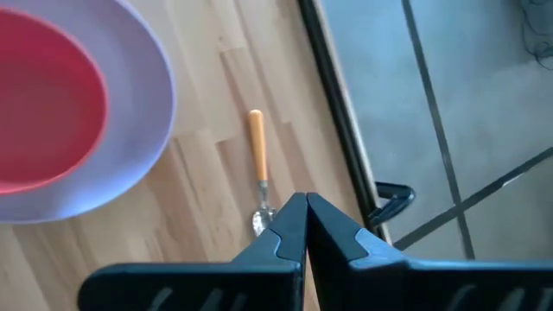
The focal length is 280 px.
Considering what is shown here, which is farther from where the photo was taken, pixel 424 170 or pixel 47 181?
pixel 424 170

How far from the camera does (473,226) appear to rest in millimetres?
1906

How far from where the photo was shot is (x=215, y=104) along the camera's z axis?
0.37 meters

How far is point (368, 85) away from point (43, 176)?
153.4cm

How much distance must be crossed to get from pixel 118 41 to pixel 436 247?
199.0cm

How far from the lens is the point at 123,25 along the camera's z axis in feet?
1.01

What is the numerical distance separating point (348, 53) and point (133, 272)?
162.7 cm

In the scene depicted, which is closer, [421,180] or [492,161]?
[421,180]

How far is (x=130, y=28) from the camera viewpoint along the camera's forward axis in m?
0.31

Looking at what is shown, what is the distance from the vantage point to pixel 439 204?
1773mm

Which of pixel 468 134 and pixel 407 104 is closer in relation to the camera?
pixel 407 104

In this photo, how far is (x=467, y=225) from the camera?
1882 mm

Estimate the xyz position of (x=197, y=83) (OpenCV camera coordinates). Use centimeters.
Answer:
(-10.8, -9.3, 36.2)

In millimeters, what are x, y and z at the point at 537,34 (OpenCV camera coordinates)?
(2022, -949, 2189)

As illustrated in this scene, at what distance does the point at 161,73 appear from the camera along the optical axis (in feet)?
1.04

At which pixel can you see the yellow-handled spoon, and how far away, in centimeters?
(257,147), 38.8 centimeters

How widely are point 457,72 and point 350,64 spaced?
895mm

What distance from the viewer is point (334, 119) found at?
1.445 ft
